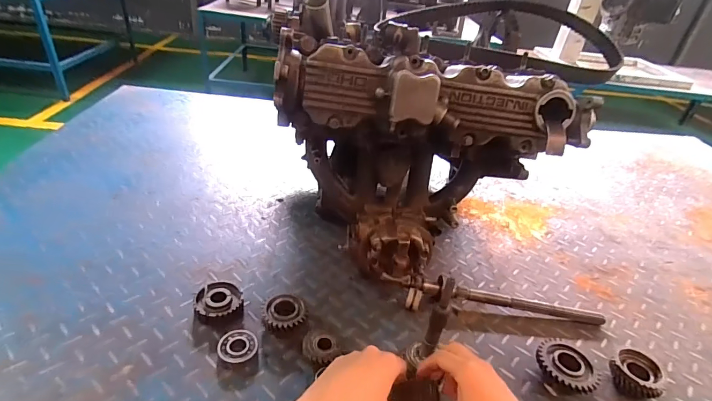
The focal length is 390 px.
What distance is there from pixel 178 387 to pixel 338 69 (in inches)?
17.24

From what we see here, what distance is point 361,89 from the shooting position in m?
0.50

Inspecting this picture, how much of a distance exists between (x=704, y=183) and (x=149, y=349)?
1.38 metres

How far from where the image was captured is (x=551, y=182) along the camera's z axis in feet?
3.40

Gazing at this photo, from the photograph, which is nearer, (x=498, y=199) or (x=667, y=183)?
(x=498, y=199)

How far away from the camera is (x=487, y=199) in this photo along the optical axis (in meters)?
0.94

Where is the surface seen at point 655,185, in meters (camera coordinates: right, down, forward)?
(0.822, -0.040, 1.059)

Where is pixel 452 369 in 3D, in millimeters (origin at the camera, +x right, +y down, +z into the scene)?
(102, 178, 405)

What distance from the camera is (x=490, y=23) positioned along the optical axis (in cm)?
85.6

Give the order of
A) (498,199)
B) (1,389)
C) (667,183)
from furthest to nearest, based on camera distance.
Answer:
(667,183) → (498,199) → (1,389)

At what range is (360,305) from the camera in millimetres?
615

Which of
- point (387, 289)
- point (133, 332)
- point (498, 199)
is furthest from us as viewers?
point (498, 199)

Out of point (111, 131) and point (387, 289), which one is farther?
point (111, 131)

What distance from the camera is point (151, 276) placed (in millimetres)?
611

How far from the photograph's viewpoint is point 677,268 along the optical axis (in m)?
0.78

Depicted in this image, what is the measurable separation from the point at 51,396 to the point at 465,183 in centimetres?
64.2

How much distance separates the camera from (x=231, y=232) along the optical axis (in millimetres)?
729

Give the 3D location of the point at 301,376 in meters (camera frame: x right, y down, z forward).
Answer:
(-0.069, 0.224, 0.492)

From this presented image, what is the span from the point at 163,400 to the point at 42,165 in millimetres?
660

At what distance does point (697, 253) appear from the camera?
2.658 feet

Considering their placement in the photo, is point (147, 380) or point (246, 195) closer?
point (147, 380)

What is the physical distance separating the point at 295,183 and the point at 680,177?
1075mm

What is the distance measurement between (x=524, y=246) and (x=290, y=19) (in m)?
0.65
